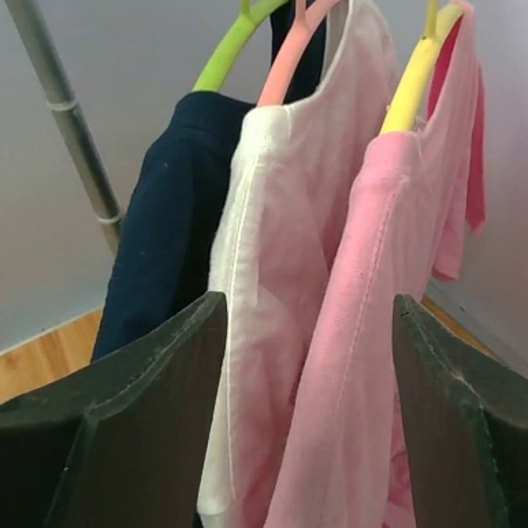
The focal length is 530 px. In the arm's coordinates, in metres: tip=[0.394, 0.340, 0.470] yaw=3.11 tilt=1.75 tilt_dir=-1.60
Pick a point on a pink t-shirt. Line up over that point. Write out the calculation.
Pink t-shirt: at (342, 510)
Where the gripper would land: (311, 389)
Gap right in the picture ≈ 0.011 m
Gap up in the picture ≈ -0.022 m
Picture right, in the arm's axes = (cos(yaw), sin(yaw)) = (cos(3.11), sin(3.11)) = (-1.000, 0.032)
Picture up, in the arm's axes = (-sin(yaw), cos(yaw)) = (-0.032, -1.000)
Move = gap right · picture right + gap up · picture up = 0.011 · (-1.000, 0.032) + (-0.022) · (-0.032, -1.000) = (-0.010, 0.022) m
Goal = tip + move = (0.394, 0.340) + (-0.010, 0.022) = (0.384, 0.362) m
Distance to move = √((-0.010)² + 0.022²) = 0.024 m
Lined up before moving (within 0.02 m)? 0.024 ≥ 0.02, so no
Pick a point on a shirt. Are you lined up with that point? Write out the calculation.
Shirt: at (297, 162)
Where the gripper would land: (311, 389)
Gap right in the picture ≈ -0.010 m
Gap up in the picture ≈ 0.114 m
Picture right, in the arm's axes = (cos(yaw), sin(yaw)) = (cos(3.11), sin(3.11)) = (-1.000, 0.032)
Picture up, in the arm's axes = (-sin(yaw), cos(yaw)) = (-0.032, -1.000)
Move = gap right · picture right + gap up · picture up = -0.010 · (-1.000, 0.032) + 0.114 · (-0.032, -1.000) = (0.006, -0.114) m
Goal = tip + move = (0.394, 0.340) + (0.006, -0.114) = (0.400, 0.226) m
Distance to move = √(0.006² + (-0.114)²) = 0.114 m
Lined up (within 0.02 m)? 0.114 ≥ 0.02, so no
